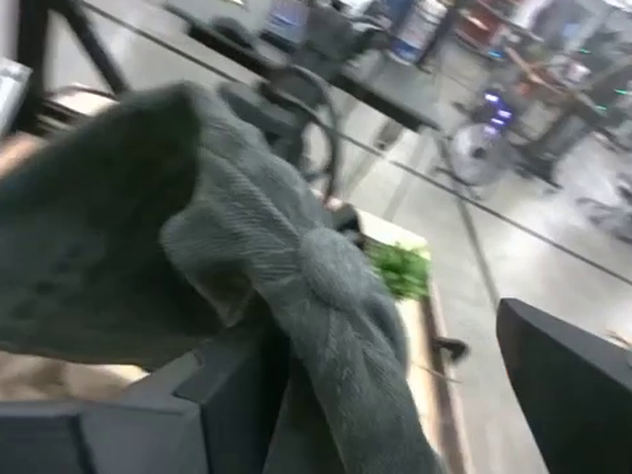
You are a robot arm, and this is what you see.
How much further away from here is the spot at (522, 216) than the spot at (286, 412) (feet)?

The gap is 11.6 ft.

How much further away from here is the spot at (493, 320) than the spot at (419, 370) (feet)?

The gap is 5.7 ft.

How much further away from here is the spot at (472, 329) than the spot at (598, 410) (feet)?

The gap is 7.3 ft.

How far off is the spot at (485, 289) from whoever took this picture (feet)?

Somewhere near 8.7 ft.

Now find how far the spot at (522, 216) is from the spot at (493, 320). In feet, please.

Straight line: 5.1 ft.

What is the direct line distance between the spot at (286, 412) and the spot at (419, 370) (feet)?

About 2.2 ft apart.

